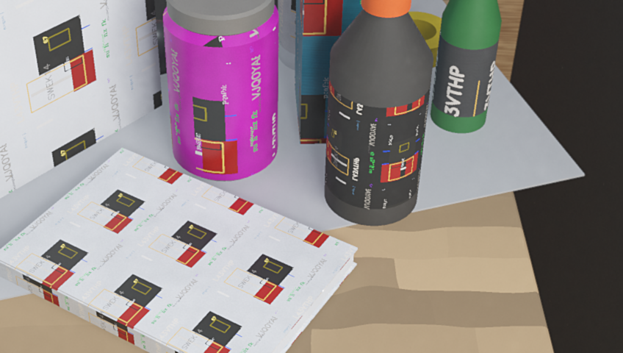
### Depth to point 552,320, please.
About 155.4 centimetres

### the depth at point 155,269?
About 67.1 centimetres

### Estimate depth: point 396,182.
About 70.8 centimetres

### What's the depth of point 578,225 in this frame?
About 142.1 centimetres

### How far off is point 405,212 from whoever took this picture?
About 73.3 centimetres

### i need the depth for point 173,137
About 75.8 centimetres

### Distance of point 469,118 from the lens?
About 80.1 centimetres

